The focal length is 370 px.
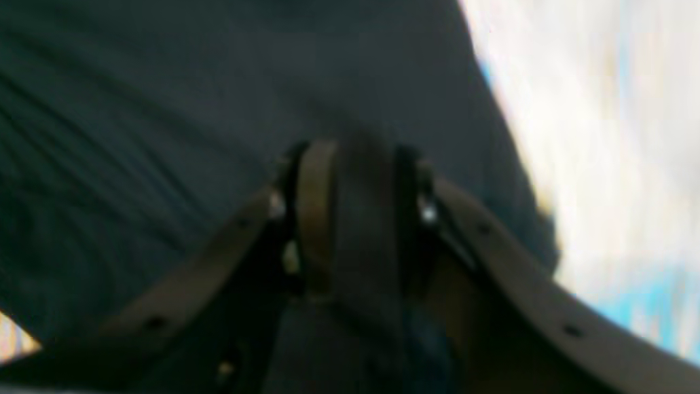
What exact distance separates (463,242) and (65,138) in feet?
1.065

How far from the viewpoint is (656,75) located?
166mm

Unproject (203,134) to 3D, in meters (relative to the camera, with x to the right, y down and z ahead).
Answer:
(-0.096, -0.041, 0.247)

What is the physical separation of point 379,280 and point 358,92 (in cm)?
10.3

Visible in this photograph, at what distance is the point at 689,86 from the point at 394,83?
13.4cm

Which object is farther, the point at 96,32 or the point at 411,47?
the point at 96,32

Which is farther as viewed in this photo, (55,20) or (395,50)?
(55,20)

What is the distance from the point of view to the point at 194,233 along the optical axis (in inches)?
9.86

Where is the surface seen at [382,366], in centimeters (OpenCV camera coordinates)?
(1.8, 9.1, 20.1)

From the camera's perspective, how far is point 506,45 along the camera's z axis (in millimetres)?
189

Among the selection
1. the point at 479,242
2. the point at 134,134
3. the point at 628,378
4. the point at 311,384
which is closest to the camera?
the point at 628,378

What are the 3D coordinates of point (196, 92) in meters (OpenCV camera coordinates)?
(-0.101, -0.069, 0.248)

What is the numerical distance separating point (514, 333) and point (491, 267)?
12 mm

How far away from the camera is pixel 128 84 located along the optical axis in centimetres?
26.7

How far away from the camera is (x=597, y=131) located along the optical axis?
17.5 cm

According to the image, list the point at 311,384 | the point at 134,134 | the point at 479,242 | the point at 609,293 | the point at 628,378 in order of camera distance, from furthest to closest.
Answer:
1. the point at 134,134
2. the point at 311,384
3. the point at 609,293
4. the point at 479,242
5. the point at 628,378

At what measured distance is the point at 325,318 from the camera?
8.33 inches

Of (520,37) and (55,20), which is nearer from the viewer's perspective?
(520,37)

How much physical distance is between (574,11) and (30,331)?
1.449ft

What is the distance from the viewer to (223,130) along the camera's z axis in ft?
0.791

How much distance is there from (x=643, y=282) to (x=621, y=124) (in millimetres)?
74

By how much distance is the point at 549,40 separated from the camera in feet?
0.598

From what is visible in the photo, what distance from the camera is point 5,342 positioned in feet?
1.067
